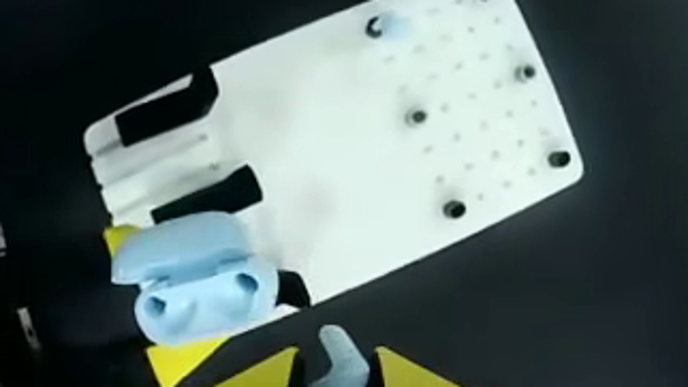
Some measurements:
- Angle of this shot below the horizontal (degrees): 87°
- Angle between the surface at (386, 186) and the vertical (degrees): 89°
